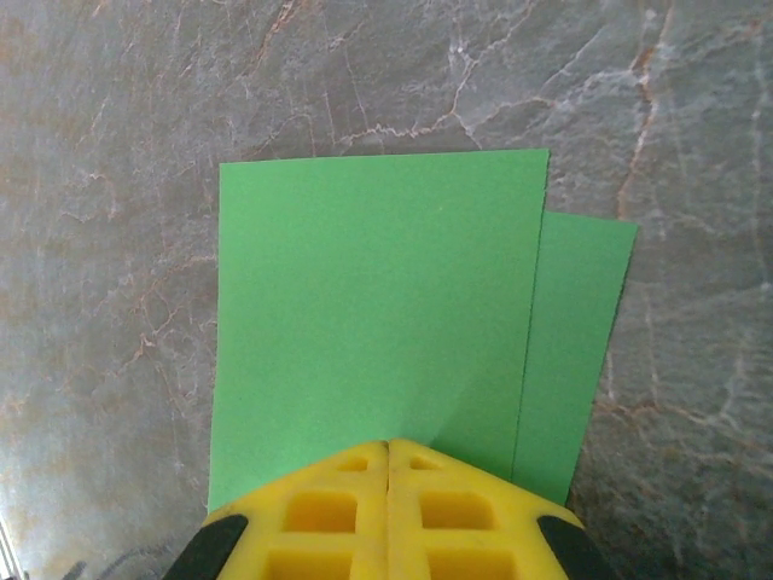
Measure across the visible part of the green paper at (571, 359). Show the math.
Real span ≈ 1.1 cm
Endpoints: (528, 352), (602, 364)
Span in pixels = sqrt((602 - 528)^2 + (364 - 352)^2) = 75 px
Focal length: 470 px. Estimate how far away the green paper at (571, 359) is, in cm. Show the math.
Distance = focal length * real span / span in pixels = 470 * 1.1 / 75 = 6.9 cm
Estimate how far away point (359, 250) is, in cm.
10.2
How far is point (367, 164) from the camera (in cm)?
10.1
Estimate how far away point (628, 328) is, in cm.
6.7
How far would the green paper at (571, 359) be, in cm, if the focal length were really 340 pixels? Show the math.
Distance = focal length * real span / span in pixels = 340 * 1.1 / 75 = 5.0 cm
